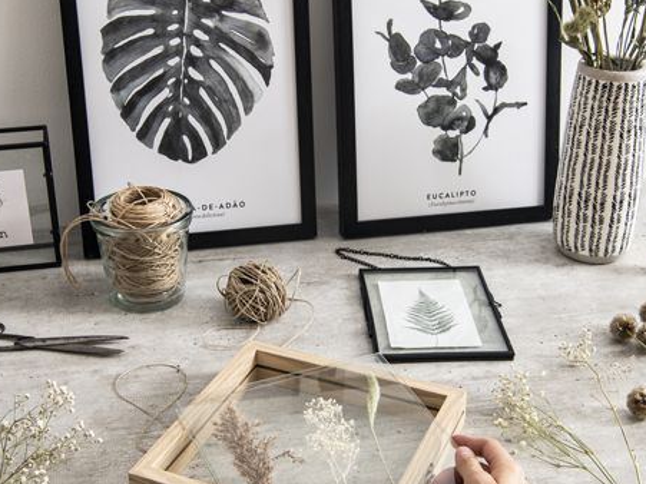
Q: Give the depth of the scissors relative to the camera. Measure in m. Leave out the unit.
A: 1.70
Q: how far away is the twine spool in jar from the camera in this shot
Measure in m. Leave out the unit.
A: 1.72
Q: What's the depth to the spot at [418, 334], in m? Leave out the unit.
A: 1.71
